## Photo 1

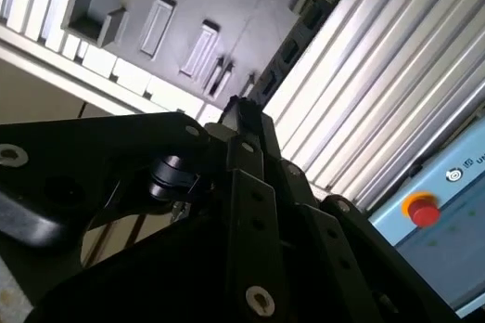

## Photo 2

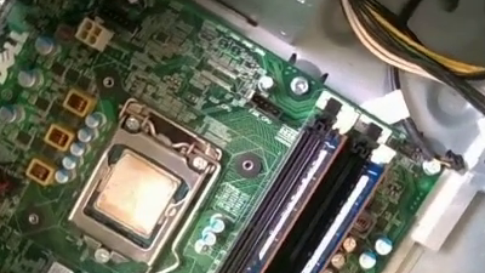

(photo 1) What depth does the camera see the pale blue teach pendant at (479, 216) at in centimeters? Approximately 41.2 cm.
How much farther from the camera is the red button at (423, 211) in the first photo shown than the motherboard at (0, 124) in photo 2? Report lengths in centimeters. 15.6 cm.
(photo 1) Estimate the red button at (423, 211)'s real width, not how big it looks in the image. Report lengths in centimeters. Approximately 2.9 cm.
